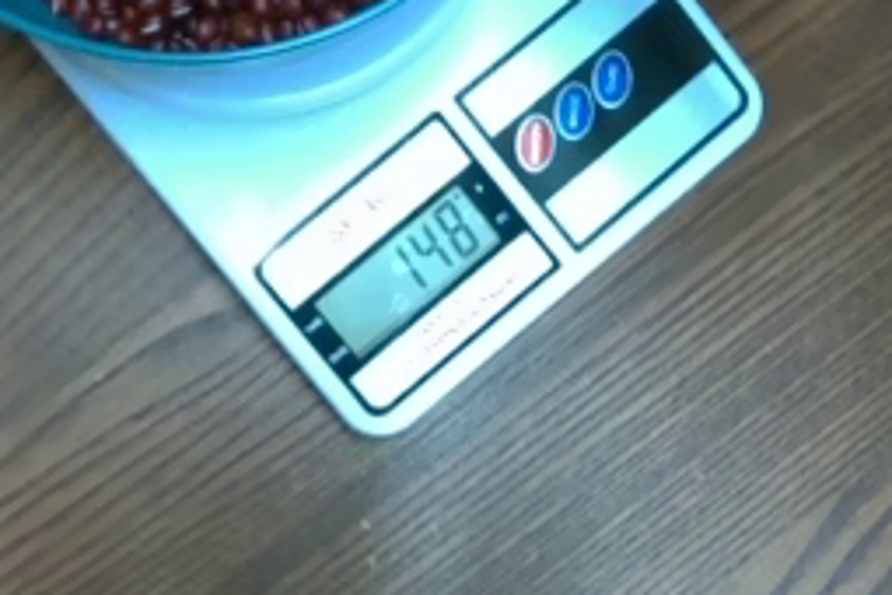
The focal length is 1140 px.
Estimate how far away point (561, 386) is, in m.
0.33
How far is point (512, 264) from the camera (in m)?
0.32
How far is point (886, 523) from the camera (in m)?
0.33
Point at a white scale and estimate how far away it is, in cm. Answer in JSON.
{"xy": [407, 173], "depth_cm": 31.4}
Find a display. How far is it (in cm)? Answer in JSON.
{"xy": [446, 239], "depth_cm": 31.6}
